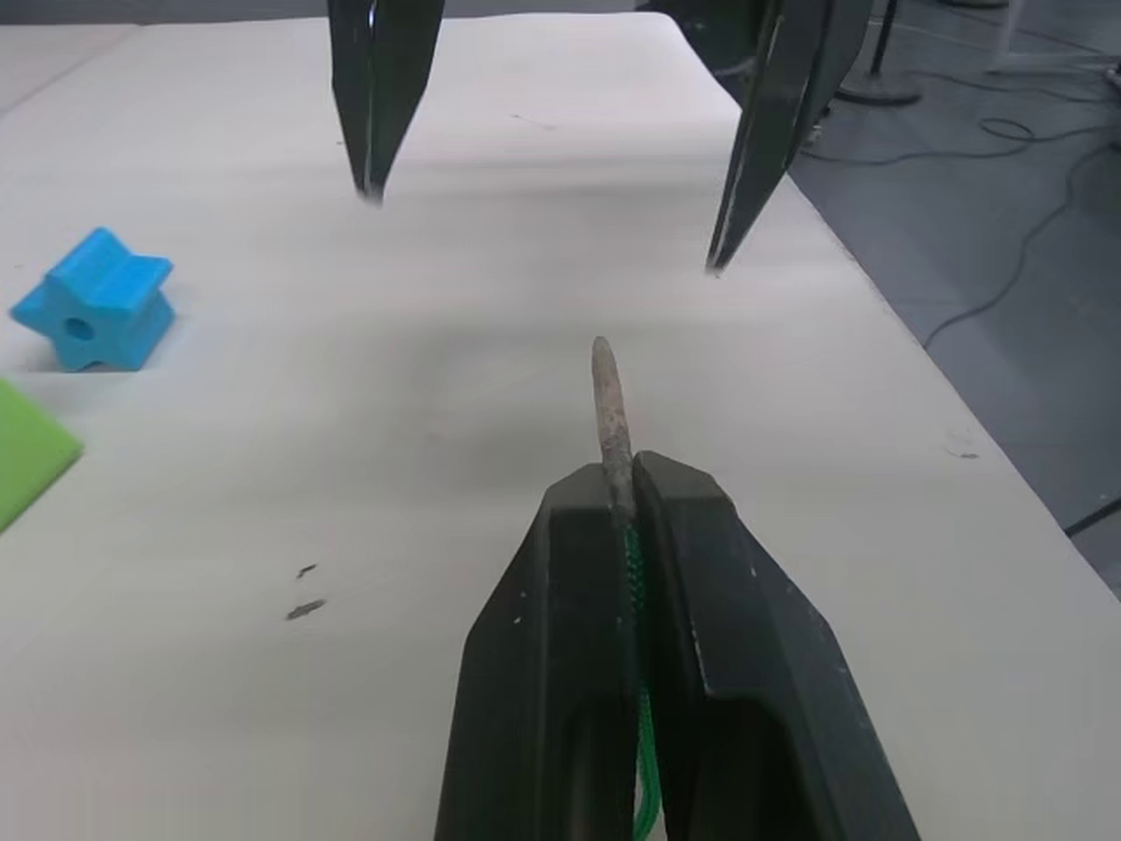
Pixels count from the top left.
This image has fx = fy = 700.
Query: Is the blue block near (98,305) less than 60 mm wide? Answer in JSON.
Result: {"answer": true}
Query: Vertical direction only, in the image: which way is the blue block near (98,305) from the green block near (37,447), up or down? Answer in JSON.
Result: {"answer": "up"}
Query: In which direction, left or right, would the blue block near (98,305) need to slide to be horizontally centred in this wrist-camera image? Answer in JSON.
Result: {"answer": "right"}
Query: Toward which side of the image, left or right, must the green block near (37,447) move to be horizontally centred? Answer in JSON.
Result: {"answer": "right"}
